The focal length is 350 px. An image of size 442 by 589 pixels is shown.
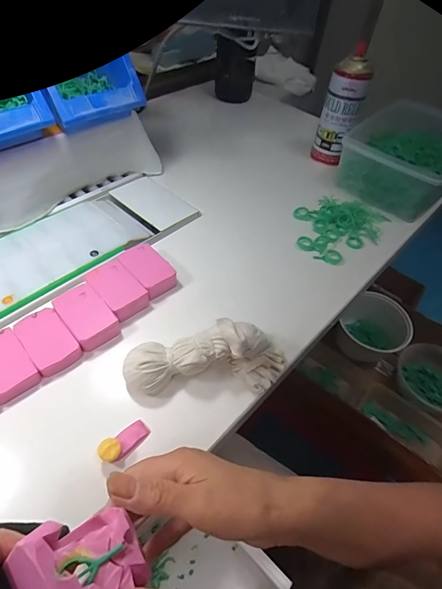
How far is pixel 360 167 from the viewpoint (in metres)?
0.578

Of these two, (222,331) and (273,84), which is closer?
(222,331)

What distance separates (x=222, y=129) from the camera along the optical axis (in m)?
0.840

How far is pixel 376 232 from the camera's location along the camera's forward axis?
21.44 inches

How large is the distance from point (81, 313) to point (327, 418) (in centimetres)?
41.8

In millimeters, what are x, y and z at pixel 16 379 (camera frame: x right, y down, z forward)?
(-196, 81, 341)

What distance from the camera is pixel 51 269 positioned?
440 millimetres

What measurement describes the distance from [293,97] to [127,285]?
3.183 ft

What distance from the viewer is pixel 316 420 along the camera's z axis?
0.592 metres

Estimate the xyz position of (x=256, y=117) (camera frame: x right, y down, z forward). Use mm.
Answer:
(78, -390, 784)

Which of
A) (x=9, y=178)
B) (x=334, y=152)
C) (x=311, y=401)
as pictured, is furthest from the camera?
(x=334, y=152)

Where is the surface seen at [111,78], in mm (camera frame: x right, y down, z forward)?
(-157, -310, 509)

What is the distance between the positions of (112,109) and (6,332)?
1.016ft

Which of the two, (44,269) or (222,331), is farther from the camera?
(44,269)

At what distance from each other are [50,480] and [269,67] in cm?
122.1

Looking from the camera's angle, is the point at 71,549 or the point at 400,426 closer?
the point at 71,549

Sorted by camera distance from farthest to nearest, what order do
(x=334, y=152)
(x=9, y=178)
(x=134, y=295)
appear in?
(x=334, y=152)
(x=9, y=178)
(x=134, y=295)

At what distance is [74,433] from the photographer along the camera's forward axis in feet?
2.164

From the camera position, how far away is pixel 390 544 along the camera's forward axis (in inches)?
9.07

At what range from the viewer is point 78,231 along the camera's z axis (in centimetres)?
48.4

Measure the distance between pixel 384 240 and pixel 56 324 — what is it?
468 millimetres

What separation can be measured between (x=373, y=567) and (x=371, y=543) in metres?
0.017

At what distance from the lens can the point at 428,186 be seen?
51.8 centimetres
